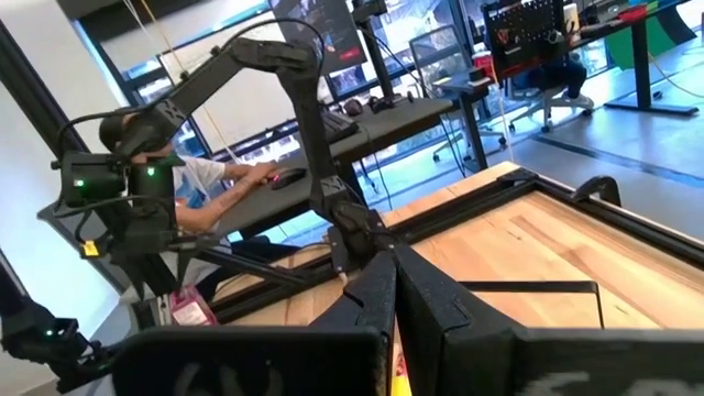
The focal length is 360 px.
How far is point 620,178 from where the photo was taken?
2.266 meters

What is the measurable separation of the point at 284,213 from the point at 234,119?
2.540 meters

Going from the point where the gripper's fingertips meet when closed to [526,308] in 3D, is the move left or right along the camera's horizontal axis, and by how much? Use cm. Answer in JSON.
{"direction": "right", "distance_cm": 20.8}

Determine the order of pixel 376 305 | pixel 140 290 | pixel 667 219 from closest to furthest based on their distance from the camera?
1. pixel 376 305
2. pixel 140 290
3. pixel 667 219

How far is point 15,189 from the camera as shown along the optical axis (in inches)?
102.04

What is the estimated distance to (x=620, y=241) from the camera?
0.508 m

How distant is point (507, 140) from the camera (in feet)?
11.035

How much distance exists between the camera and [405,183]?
3.418 metres

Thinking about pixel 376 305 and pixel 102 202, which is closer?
pixel 376 305

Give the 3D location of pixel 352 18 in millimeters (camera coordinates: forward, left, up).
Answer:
(1017, 21, 517)

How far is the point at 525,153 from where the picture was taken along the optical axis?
3156 millimetres

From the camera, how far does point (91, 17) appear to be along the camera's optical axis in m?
3.110

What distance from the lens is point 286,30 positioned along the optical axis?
137.4 centimetres

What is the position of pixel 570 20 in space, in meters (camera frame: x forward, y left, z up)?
(2.261, -1.348, 1.142)

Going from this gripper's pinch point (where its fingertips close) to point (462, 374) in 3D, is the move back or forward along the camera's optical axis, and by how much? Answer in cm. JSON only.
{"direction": "back", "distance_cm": 5.7}

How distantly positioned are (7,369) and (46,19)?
2.693 m

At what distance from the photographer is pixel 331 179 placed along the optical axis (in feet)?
2.171

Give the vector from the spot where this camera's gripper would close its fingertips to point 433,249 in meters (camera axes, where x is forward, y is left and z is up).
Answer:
(0.559, -0.128, -0.077)

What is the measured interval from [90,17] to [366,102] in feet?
10.199

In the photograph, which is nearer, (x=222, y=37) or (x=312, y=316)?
(x=312, y=316)

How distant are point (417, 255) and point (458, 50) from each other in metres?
3.886

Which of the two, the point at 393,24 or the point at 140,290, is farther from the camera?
the point at 393,24

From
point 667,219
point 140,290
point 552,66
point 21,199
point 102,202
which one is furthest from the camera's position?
point 552,66

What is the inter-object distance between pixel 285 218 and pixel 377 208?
2.162m

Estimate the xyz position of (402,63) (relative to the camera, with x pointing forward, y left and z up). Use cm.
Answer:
(347.0, -41.0, 131.8)

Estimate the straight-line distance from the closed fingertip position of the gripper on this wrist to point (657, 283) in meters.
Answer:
0.478

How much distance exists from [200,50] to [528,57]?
276.5 centimetres
